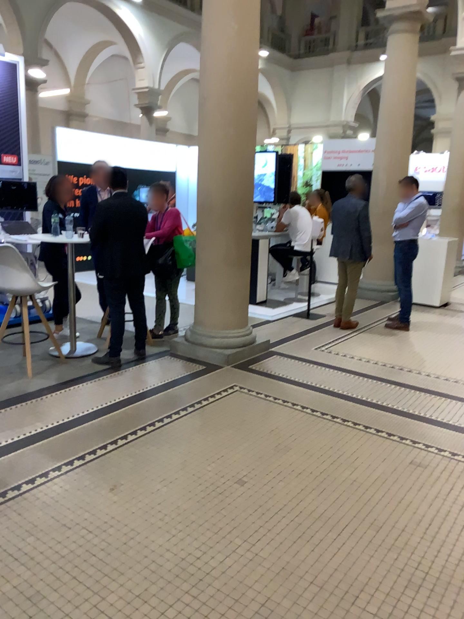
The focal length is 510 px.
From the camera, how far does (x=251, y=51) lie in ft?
14.3

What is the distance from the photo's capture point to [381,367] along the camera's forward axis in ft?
15.4

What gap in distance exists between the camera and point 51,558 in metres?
2.14

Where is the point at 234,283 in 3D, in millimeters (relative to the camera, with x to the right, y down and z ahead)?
(13, -230, 4758)

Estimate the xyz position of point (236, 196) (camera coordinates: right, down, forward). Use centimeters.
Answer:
(3, -100, 457)

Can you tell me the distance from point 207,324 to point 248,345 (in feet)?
1.48

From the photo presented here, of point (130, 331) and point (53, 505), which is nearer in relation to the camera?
point (53, 505)

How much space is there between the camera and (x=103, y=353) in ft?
15.4

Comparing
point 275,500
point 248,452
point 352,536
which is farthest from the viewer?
point 248,452

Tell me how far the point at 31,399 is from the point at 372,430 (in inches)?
95.8

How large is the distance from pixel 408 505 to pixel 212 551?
3.46ft

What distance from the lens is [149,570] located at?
2082 mm

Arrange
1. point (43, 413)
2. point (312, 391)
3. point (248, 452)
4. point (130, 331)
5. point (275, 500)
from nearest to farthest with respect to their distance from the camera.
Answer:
point (275, 500) → point (248, 452) → point (43, 413) → point (312, 391) → point (130, 331)

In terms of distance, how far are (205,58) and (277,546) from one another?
386 centimetres

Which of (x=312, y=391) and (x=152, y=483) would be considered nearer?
(x=152, y=483)

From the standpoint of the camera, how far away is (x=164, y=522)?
2389 mm

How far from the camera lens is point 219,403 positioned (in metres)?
3.77

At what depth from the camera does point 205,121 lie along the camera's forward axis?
449 cm

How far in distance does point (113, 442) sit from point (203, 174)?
253 cm

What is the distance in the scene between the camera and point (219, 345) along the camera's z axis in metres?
4.76

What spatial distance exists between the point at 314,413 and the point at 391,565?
1544 millimetres

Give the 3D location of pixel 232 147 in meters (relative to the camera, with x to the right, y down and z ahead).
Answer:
(-0.01, -1.40, 4.46)

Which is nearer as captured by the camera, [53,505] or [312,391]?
[53,505]
